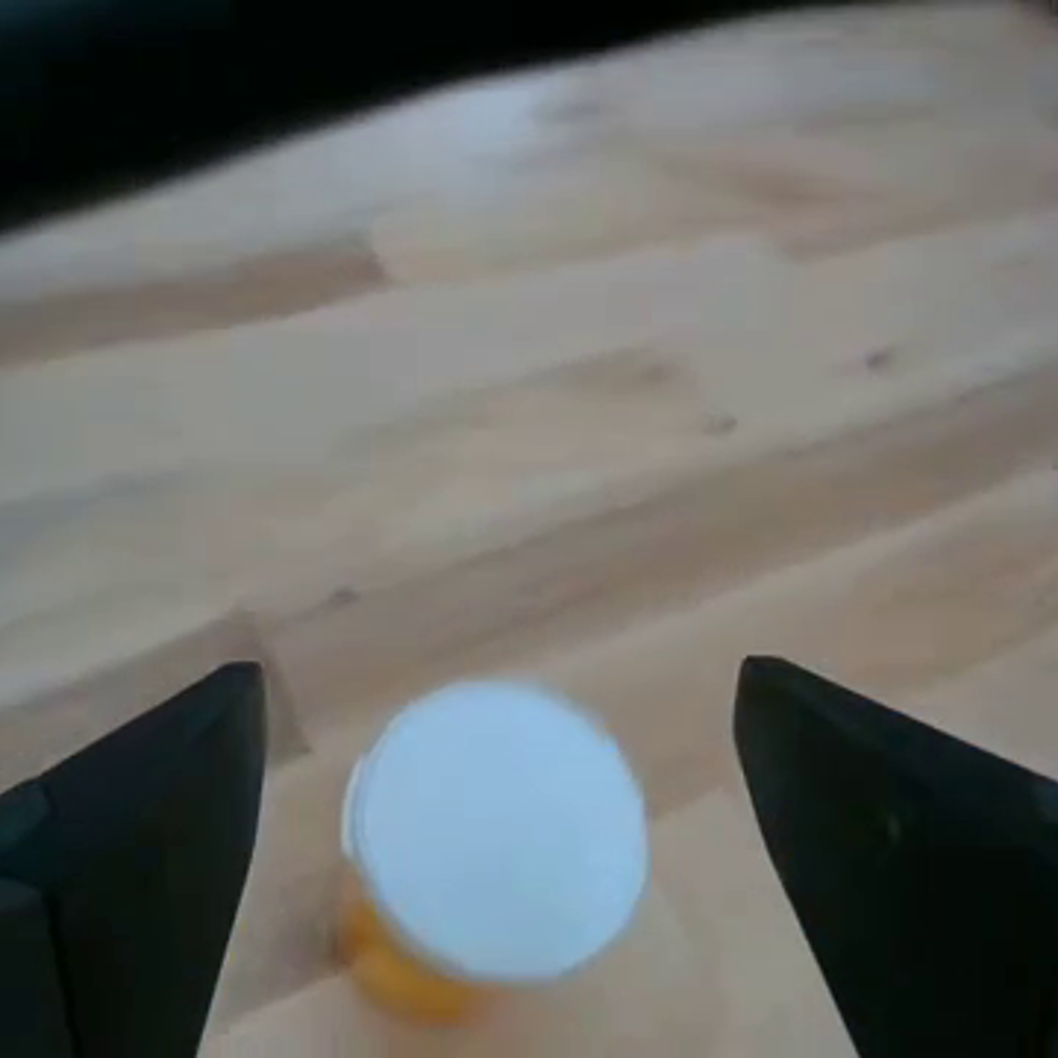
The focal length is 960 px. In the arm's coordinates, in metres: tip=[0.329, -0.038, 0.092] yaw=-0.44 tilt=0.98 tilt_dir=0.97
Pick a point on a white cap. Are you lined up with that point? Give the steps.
White cap: at (492, 827)
Spot straight below the gripper: (432, 818)
Offset right in the picture ≈ 0.009 m
Offset up in the picture ≈ 0.000 m
Picture right, in the arm's axes = (cos(yaw), sin(yaw)) = (cos(-0.44), sin(-0.44)) = (0.905, -0.426)
Picture up, in the arm's axes = (-sin(yaw), cos(yaw)) = (0.426, 0.905)
Move = offset right × picture right + offset up × picture up = 0.009 × (0.905, -0.426) + 0.000 × (0.426, 0.905) = (0.008, -0.004) m
Goal = tip + move = (0.329, -0.038) + (0.008, -0.004) = (0.337, -0.042) m
Length of the move = √(0.008² + (-0.004)²) = 0.009 m
Lined up (within 0.02 m)? 0.009 < 0.02, so yes
